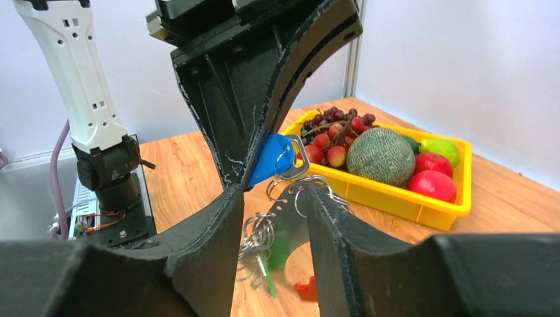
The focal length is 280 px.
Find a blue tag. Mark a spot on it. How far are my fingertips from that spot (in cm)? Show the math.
Where the fingertips would meet: pixel (265, 191), depth ≈ 14.9 cm
Blue tag: pixel (277, 143), depth ≈ 15.7 cm
Ahead = object depth - fingertip depth = 15.7 - 14.9 = 0.8 cm
Right of the fingertips ≈ 0.6 cm
Down from the fingertips ≈ -2.5 cm
Total distance = √(ahead² + right² + down²) = √(0.8² + 0.6² + (-2.5)²) = 2.7 cm
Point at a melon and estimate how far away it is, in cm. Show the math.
Pixel: (380, 158)
Opposite edges: (351, 146), (415, 164)
Apparent span = √((415 - 351)² + (164 - 146)²) = 66 px
Real span ≈ 11.1 cm
Distance = focal length × real span / apparent span = 280 × 11.1 / 66 = 47.1 cm
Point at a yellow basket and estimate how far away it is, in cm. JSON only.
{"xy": [434, 212], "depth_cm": 44.8}
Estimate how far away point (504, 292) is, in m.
0.030
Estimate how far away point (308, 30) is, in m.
0.127
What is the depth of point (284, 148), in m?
0.156
